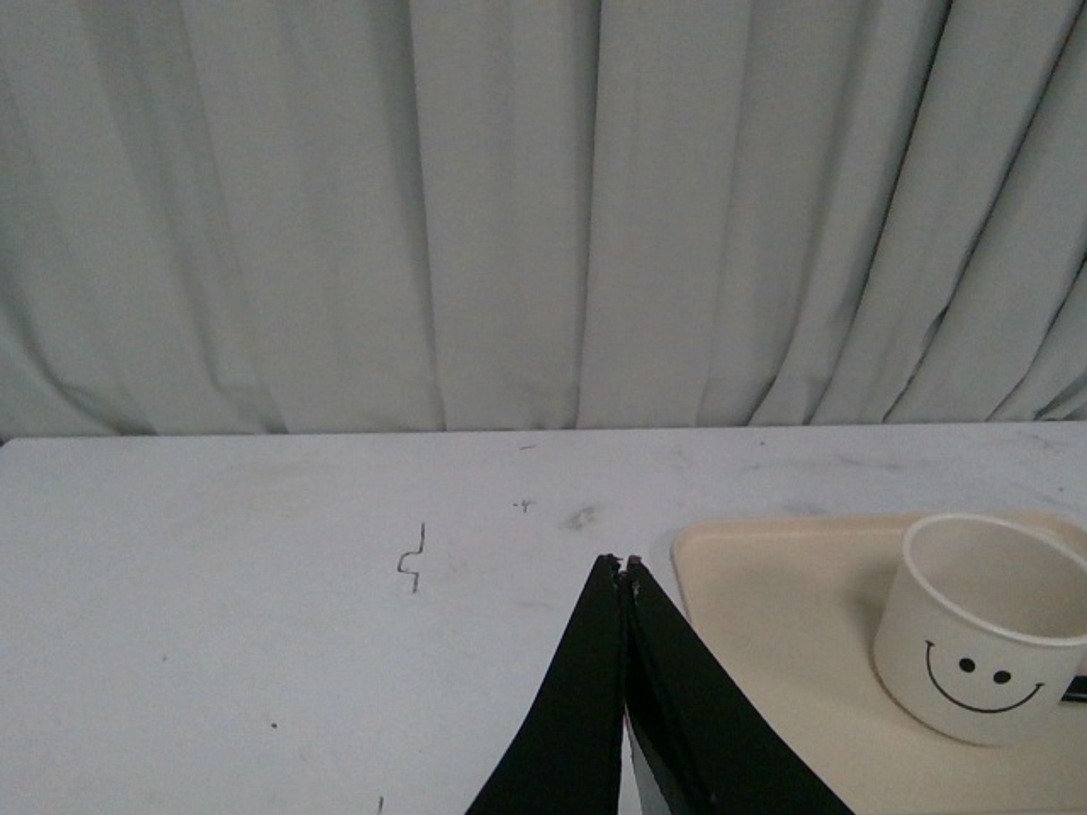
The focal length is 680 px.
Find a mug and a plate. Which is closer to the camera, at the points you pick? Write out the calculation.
Mug: pixel (985, 630), depth ≈ 30.0 cm
Plate: pixel (773, 595), depth ≈ 44.3 cm
Compare the depths: 30.0 < 44.3
Closer: mug
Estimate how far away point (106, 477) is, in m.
0.566
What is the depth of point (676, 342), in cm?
55.2
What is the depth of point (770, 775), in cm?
6.1
